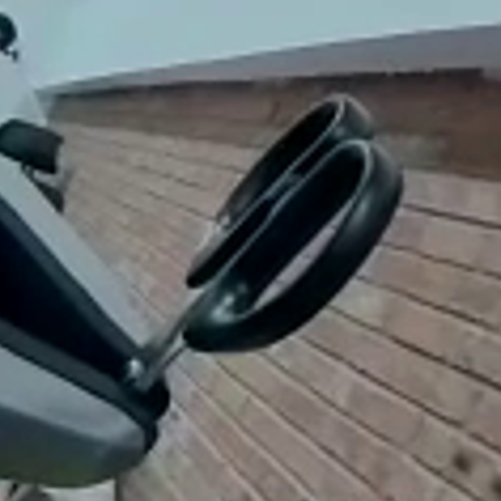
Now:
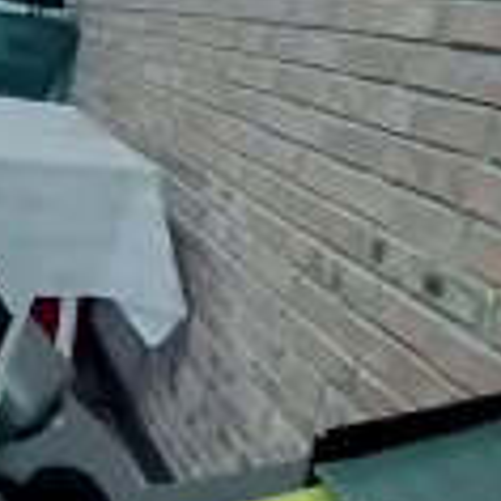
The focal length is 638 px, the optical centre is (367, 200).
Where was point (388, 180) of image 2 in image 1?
[321, 447]
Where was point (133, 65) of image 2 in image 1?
[109, 256]
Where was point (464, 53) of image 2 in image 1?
[404, 350]
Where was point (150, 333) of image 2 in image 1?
out of view
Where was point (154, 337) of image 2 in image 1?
out of view
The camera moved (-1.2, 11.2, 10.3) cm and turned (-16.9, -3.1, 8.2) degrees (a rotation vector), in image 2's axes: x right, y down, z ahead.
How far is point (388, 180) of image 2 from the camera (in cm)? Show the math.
Match in image 1: (321, 447)
Lens distortion: too large to triangulate
Depth by eye ≈ 83.0 cm
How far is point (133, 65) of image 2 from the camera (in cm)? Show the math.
Match in image 1: (109, 256)
Lens distortion: too large to triangulate
Depth by eye ≈ 178.6 cm
